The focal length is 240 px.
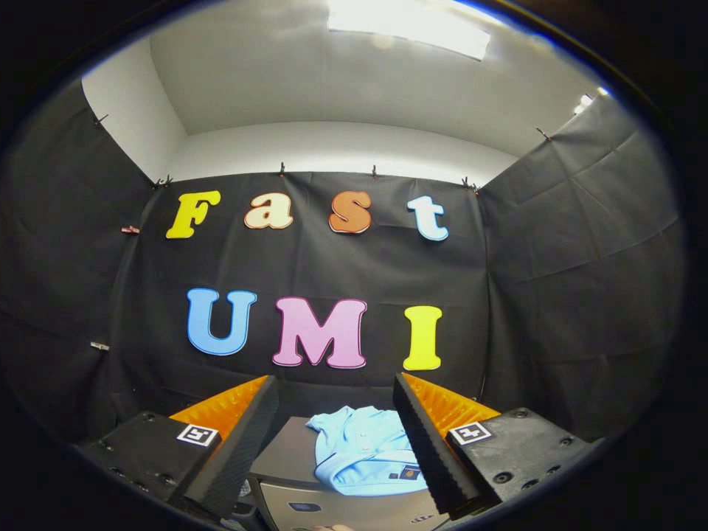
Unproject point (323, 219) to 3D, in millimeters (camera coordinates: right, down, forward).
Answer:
(-138, -244, 1085)

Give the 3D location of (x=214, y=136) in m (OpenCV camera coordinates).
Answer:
(-1.278, -1.435, 1.690)

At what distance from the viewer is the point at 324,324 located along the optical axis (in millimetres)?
869

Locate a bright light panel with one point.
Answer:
(410, 22)

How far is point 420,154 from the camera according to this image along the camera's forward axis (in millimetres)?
1677

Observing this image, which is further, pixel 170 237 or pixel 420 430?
pixel 170 237

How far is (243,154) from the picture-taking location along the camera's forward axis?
1.537 m

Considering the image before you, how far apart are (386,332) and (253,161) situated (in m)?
1.566

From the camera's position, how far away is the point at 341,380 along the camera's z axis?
780mm

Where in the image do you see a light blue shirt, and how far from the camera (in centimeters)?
[364, 450], 28.5 centimeters

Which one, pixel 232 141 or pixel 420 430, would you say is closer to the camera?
pixel 420 430

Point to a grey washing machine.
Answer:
(291,461)

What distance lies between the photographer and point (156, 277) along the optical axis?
0.868 meters

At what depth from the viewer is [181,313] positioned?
0.816m

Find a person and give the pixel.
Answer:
(333, 529)

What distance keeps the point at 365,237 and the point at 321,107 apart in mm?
1608

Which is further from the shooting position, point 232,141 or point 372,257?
point 232,141

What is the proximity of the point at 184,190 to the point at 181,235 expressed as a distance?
0.408 metres

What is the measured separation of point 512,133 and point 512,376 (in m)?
2.521

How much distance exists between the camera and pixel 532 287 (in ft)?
2.527

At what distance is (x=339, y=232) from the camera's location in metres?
1.059
